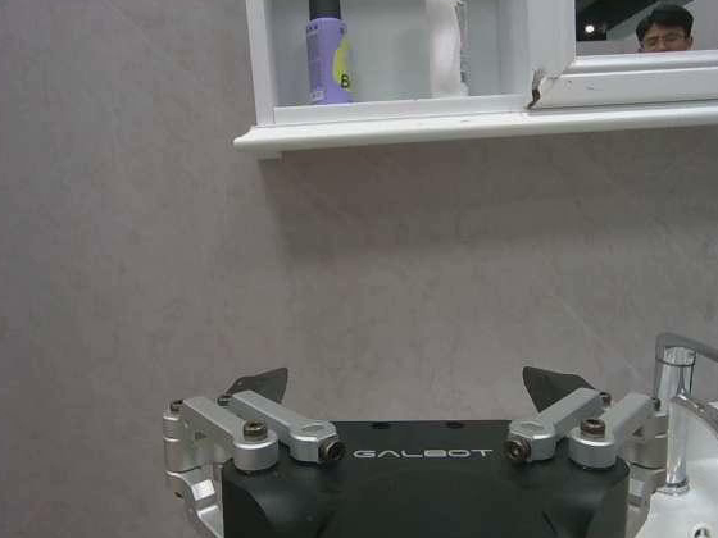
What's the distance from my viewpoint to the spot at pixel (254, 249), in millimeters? Approx. 613 mm.
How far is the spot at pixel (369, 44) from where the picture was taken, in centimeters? Approx. 58.1 cm.
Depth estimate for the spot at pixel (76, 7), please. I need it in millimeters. Approx. 571 mm.
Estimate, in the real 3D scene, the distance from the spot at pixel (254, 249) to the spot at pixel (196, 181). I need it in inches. Approx. 4.1 in.
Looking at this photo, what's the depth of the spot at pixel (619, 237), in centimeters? Approx. 62.3 cm.
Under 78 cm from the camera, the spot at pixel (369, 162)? Yep.
